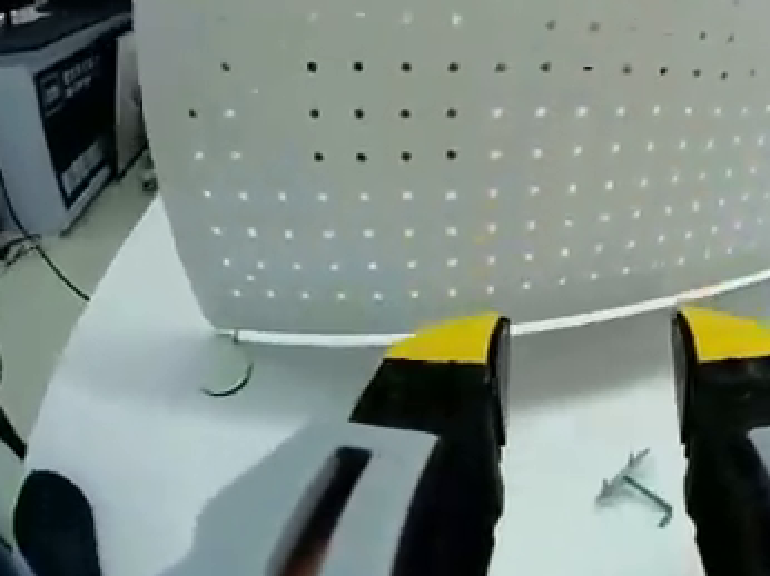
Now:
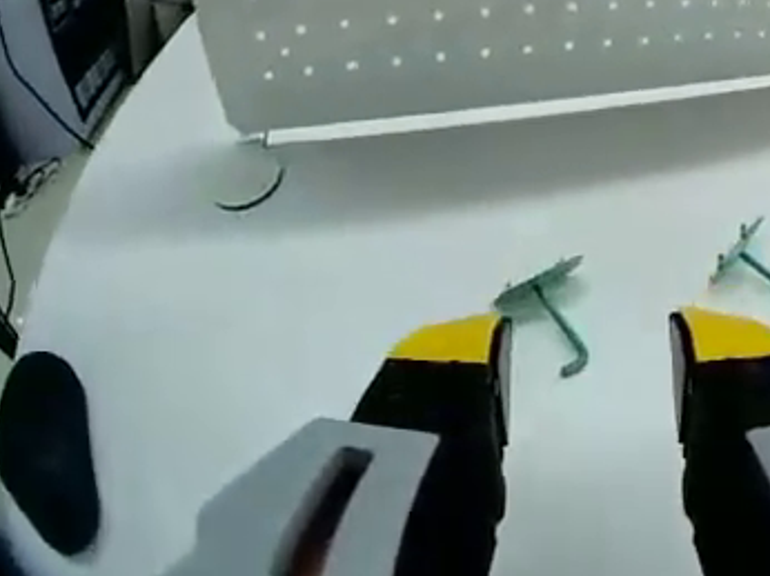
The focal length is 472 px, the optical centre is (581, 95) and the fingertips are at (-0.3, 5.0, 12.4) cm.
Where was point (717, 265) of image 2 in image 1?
[602, 488]
